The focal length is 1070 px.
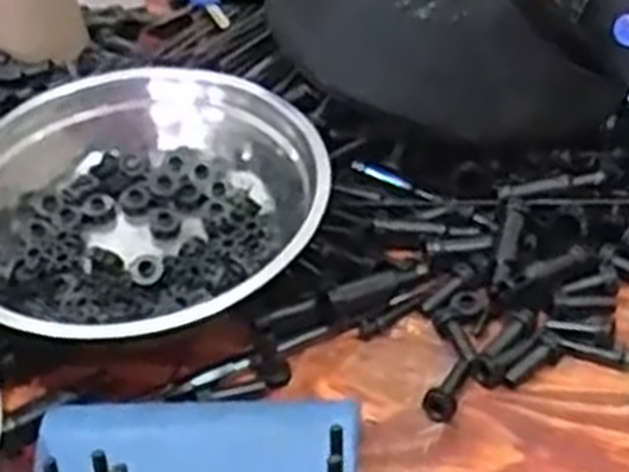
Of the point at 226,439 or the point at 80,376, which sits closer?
the point at 226,439

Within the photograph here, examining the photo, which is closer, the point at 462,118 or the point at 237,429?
the point at 237,429

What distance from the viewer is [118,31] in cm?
92.1

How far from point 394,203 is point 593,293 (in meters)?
0.143

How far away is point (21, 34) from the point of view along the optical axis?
866 millimetres

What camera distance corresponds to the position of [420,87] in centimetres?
67.7

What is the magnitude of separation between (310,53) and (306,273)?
15.1 centimetres

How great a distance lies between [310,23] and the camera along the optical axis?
717 millimetres

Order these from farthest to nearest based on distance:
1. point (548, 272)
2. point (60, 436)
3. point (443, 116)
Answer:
point (443, 116)
point (548, 272)
point (60, 436)

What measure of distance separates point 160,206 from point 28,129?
9.1 centimetres

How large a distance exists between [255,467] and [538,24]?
0.332 m

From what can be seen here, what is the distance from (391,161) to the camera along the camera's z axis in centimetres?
72.2

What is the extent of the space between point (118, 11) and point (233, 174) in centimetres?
31.1

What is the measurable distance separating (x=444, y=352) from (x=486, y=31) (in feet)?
0.676

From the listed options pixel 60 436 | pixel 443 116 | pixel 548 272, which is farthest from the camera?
pixel 443 116

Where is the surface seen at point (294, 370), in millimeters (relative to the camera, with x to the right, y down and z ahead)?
(-11, 76, 608)

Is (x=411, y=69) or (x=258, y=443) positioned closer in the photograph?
(x=258, y=443)

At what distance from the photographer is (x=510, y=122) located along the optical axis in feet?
2.241

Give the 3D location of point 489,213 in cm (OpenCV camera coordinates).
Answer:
(11.1, -1.4, 67.6)

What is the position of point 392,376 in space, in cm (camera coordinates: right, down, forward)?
(4.4, 7.9, 60.0)

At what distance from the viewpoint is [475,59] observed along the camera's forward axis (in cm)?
66.7

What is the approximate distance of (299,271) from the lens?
65.8cm

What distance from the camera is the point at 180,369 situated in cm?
61.6
